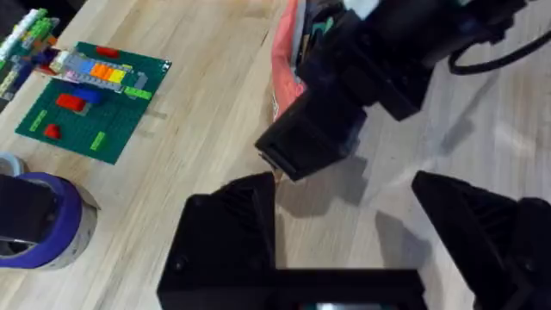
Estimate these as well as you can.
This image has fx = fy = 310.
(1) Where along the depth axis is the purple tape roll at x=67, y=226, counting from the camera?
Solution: 12.4 inches.
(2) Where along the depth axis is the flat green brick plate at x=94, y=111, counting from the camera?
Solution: 16.3 inches.
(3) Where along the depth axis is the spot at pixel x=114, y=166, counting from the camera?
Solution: 15.1 inches.
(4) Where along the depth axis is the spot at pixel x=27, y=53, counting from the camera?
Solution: 13.5 inches.
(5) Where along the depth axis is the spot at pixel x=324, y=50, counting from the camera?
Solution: 7.2 inches.
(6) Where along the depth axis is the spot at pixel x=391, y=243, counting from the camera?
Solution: 12.3 inches.
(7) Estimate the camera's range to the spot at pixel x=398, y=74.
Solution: 6.8 inches.
